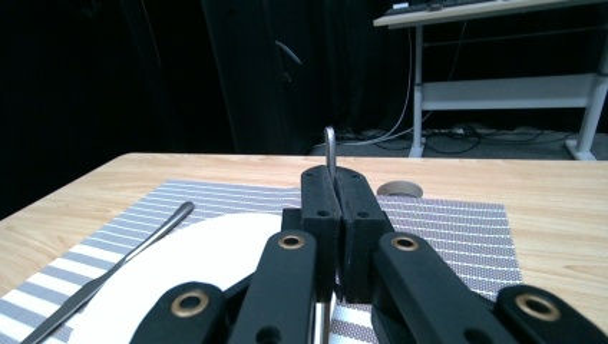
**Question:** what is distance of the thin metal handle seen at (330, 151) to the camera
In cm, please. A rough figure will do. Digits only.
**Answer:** 11

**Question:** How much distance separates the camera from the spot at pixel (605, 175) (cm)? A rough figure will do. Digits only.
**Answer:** 32

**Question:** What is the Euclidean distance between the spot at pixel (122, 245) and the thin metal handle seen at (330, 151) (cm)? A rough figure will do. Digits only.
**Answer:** 33

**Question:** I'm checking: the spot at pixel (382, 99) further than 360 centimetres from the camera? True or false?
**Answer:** False.

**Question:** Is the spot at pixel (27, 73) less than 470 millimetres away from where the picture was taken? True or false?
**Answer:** False.

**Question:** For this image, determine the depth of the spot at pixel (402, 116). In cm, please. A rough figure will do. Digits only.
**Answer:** 188

